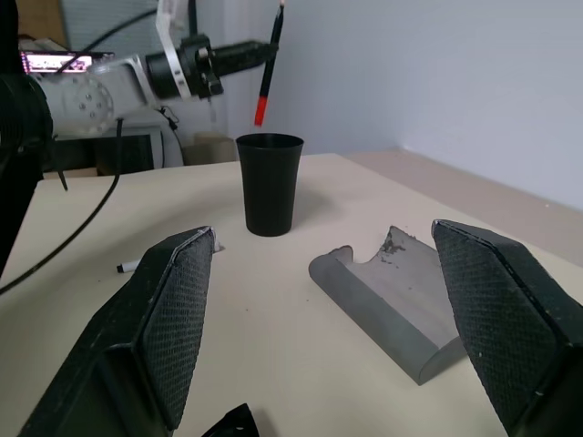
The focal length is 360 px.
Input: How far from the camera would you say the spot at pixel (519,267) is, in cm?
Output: 6.9cm.
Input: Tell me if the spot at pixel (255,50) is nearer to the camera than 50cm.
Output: Yes.
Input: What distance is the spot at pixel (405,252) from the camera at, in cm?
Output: 41.6cm.
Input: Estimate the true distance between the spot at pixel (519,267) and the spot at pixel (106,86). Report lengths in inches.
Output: 14.9in.
